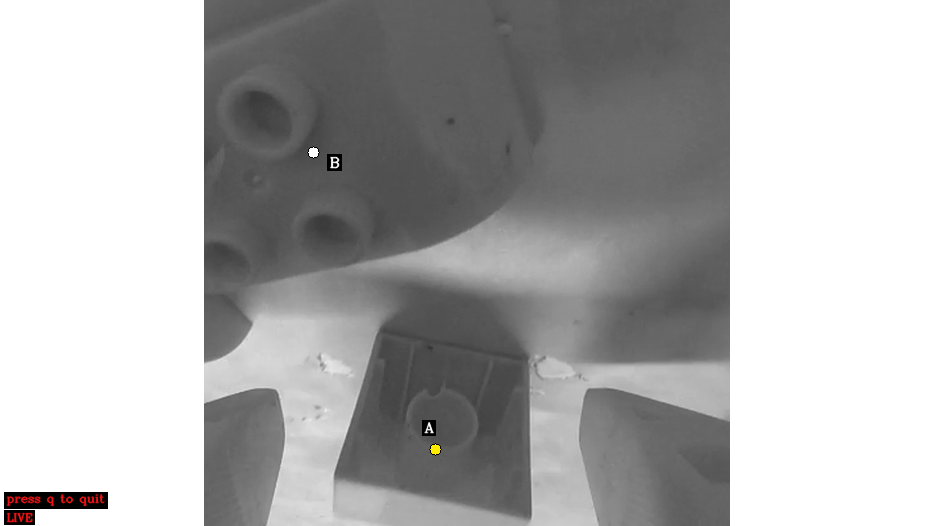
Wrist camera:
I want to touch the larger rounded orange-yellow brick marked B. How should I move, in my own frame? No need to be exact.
1 inch left; 2 inches up; 0 inches back
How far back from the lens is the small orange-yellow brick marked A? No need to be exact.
3 inches
